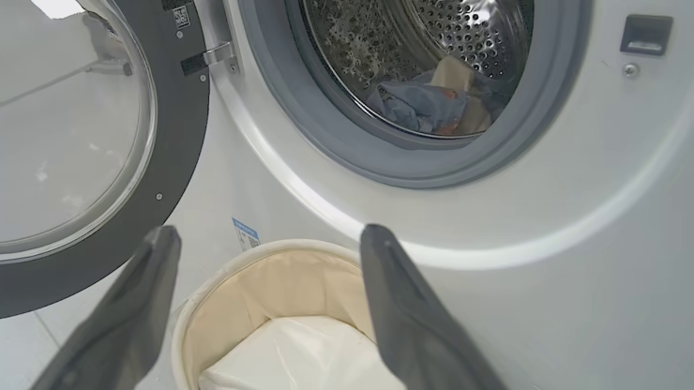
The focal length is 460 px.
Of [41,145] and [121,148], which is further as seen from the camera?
[121,148]

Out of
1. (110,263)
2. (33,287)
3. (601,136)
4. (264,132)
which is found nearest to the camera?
(601,136)

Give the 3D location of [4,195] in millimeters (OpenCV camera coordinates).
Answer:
(-327, 2, 396)

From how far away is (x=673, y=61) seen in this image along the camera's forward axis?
0.28 m

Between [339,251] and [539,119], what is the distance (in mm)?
267

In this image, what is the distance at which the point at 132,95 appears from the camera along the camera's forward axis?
0.45 m

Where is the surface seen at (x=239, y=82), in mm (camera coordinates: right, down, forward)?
(-133, -139, 554)

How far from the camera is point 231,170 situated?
638mm

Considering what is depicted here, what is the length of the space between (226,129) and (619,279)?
0.46 meters

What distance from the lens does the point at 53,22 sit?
37.3 cm

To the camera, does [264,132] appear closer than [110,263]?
No

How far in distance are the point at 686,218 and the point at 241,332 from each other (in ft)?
1.45

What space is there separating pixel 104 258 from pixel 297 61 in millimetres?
315

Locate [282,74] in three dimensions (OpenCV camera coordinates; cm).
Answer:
(-7.3, -13.5, 50.9)

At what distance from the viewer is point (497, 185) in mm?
398

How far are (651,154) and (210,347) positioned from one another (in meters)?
0.45

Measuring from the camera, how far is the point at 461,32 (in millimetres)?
689

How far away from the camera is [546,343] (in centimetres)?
42.5

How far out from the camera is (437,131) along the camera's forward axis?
54.5cm

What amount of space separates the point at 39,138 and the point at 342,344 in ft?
1.32

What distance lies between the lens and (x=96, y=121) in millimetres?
436

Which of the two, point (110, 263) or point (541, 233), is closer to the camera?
point (541, 233)

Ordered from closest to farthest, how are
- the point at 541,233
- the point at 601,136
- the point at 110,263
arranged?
1. the point at 601,136
2. the point at 541,233
3. the point at 110,263
